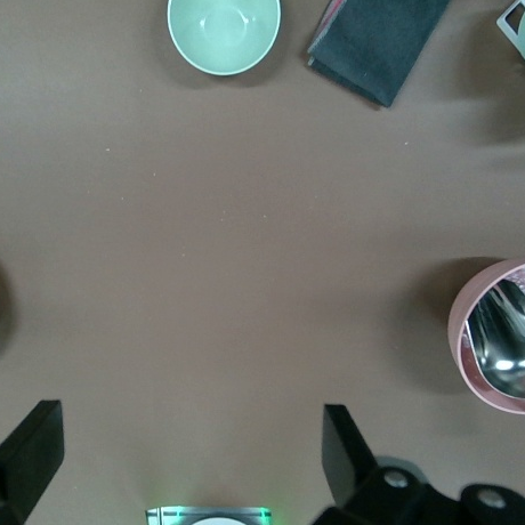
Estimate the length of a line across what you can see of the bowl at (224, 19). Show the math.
True size ≈ 12.3 cm
Edges: (168, 26), (279, 26)
Size in pixels = 279 - 168 = 111 px
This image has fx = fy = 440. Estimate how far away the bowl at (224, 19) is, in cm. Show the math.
Distance = focal length * true size / size in pixels = 440 * 12.3 / 111 = 48.8 cm
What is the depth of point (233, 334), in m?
0.616
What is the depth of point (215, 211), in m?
0.573
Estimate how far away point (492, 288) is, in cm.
53.6
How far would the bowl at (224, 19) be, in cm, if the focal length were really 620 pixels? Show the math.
Distance = focal length * true size / size in pixels = 620 * 12.3 / 111 = 68.7 cm
